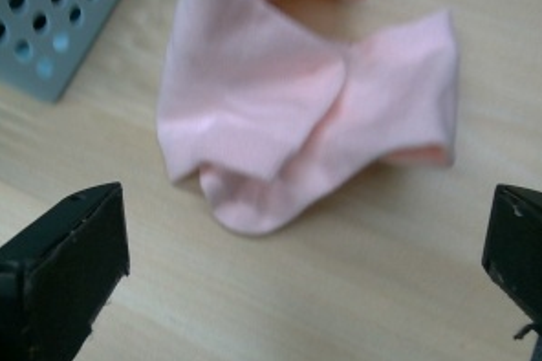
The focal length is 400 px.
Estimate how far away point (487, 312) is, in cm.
16.8
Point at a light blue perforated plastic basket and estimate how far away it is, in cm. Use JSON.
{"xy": [11, 10], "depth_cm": 15.9}
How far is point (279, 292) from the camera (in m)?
0.178
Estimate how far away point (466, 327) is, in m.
0.168
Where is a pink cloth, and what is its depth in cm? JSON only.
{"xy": [290, 105], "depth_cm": 19.7}
